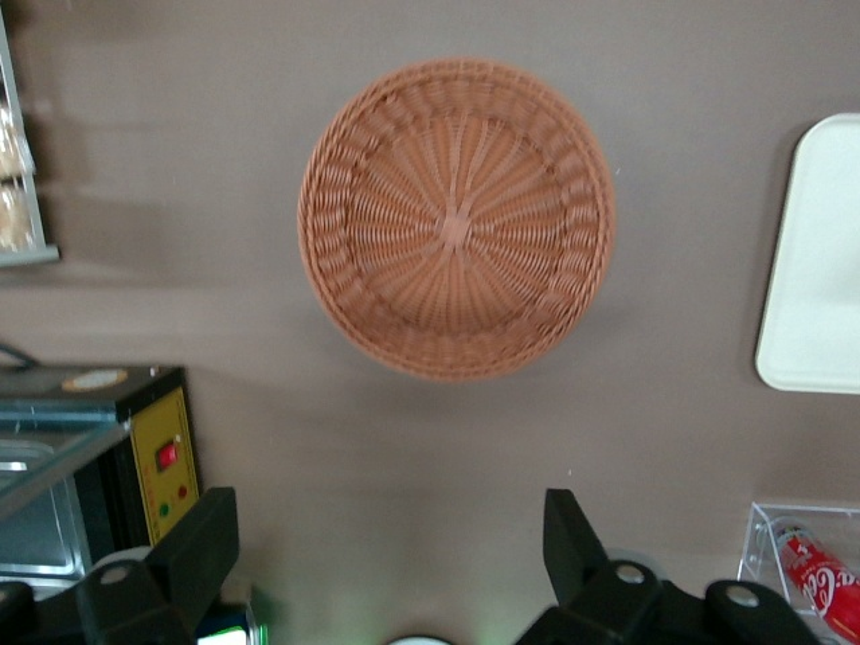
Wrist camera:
The reddish-brown wicker basket at (458,204) sits 39.7 cm from the gripper's fingertips.
